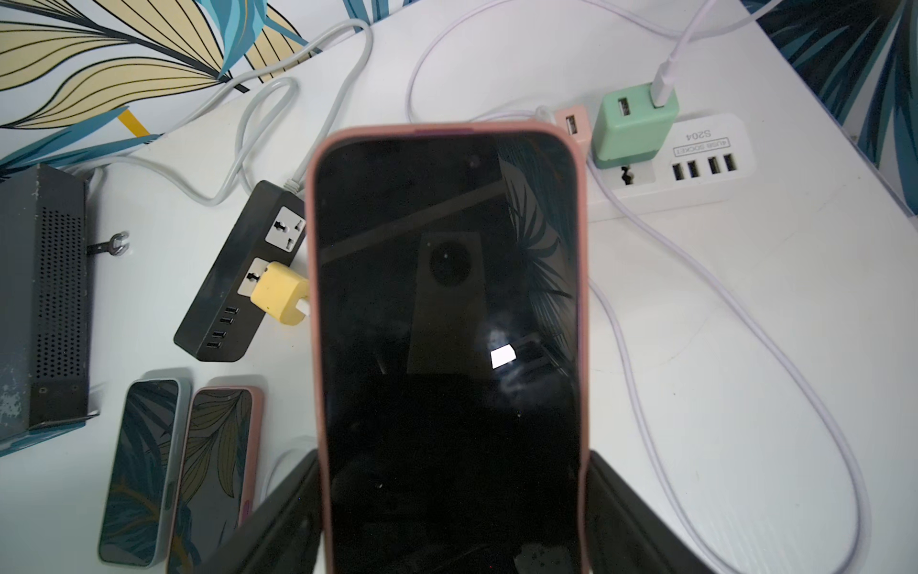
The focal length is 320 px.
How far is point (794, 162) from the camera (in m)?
0.236
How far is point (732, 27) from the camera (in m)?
0.271
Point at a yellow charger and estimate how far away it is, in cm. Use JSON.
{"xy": [282, 290], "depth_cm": 28.8}
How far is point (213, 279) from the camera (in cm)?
28.3
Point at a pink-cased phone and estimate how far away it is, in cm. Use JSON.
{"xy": [422, 130], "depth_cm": 8.1}
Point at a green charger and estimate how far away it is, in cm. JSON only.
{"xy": [632, 126], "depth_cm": 19.6}
